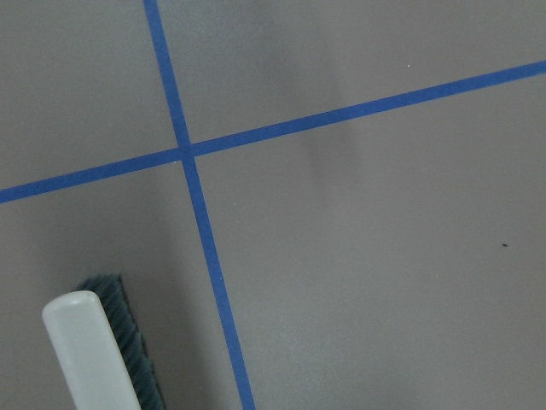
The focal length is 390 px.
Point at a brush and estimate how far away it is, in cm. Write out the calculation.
Location: (95, 337)
Endpoints: (61, 367), (141, 338)
Size in the image = sqrt((141 - 61)**2 + (367 - 338)**2) = 85 px
Real size ~ 6.0 cm
Distance = focal length * real size / size in the image = 390 * 6.0 / 85 = 27.5 cm
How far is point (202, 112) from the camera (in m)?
0.307
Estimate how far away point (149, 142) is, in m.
0.306
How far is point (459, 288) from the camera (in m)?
0.319
